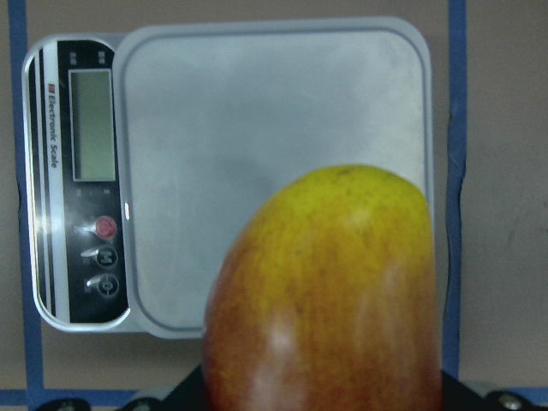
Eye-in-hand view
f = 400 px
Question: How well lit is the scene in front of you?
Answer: The scene is rather dim, with soft reflections on the shiny surfaces.

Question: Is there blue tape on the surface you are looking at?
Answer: Yes, there is.

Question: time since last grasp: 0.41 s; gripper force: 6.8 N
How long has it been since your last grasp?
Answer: 0.41 s

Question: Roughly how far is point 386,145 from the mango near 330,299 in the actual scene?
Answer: 10.2 cm

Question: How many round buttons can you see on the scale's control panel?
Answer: Three.

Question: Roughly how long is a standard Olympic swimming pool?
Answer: 50 metres.

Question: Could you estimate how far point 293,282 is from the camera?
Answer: 10.4 cm

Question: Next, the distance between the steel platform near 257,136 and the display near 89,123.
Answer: 8.4 cm

